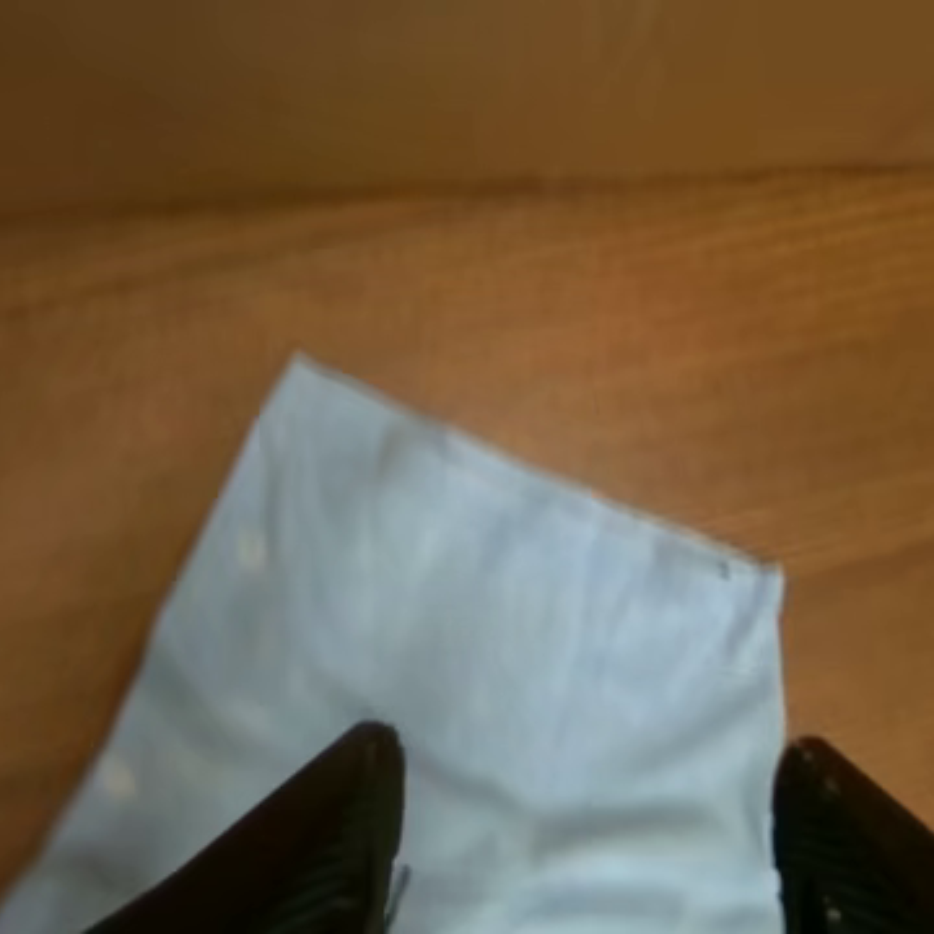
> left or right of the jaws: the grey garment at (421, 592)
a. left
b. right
a.
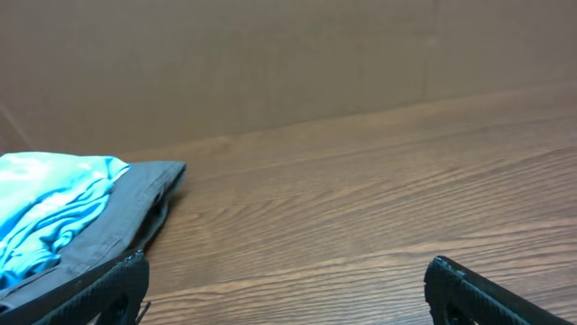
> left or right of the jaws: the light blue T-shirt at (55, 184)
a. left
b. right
a.
